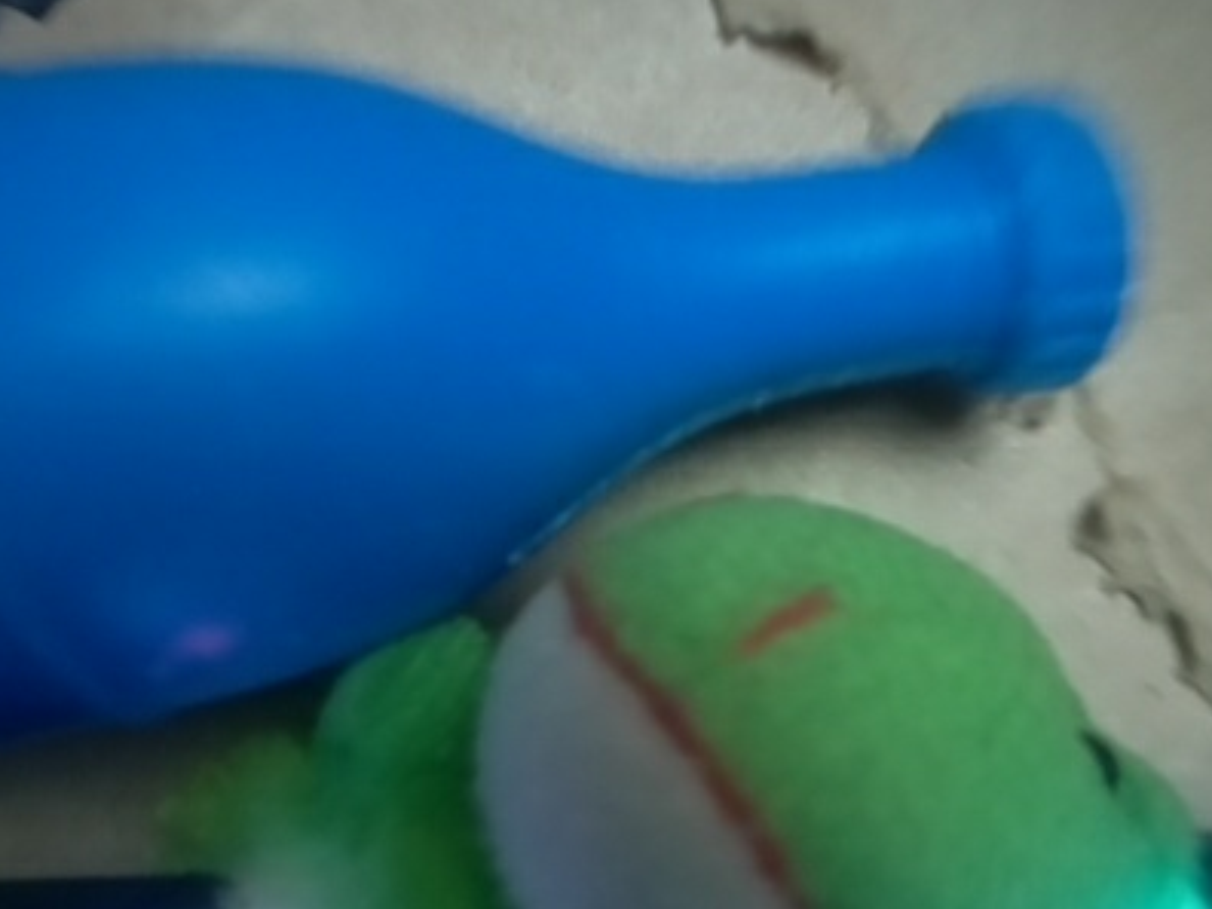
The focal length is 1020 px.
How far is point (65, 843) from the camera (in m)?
0.066
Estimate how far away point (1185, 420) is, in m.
0.070
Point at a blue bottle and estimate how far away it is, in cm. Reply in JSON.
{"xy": [157, 387], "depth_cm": 4.2}
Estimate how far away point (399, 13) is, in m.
0.068
